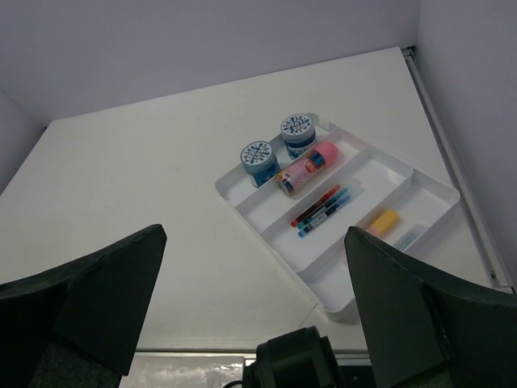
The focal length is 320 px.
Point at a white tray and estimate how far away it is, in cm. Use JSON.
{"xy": [315, 259], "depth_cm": 48.8}
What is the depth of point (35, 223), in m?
0.751
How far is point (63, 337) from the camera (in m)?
0.077
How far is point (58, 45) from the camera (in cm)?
82.7
